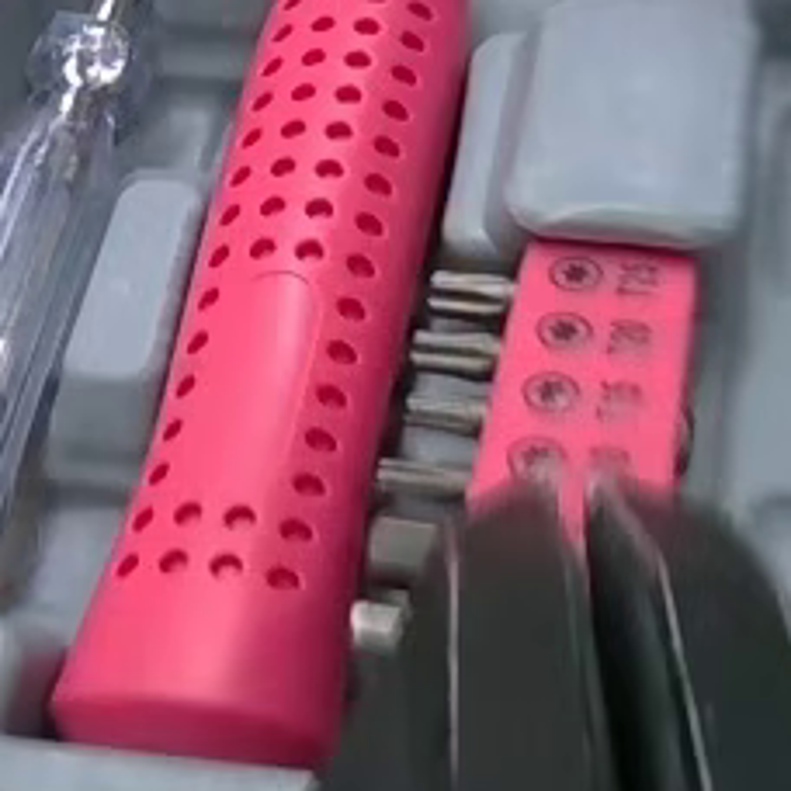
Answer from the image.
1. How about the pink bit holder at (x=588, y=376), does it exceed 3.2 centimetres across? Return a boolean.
false
